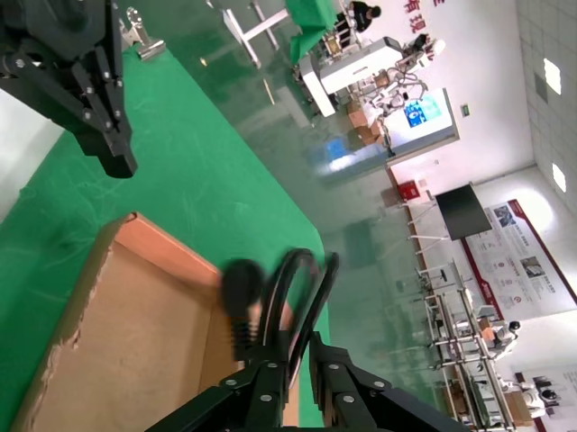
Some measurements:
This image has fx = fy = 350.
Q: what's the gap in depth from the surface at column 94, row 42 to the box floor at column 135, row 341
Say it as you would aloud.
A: thirteen centimetres
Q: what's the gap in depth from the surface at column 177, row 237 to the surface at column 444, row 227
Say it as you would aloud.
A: five hundred sixty-seven centimetres
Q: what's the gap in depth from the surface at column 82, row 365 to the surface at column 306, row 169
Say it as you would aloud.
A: two hundred ninety-nine centimetres
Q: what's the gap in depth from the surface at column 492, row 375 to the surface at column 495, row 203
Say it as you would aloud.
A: one hundred ninety-five centimetres
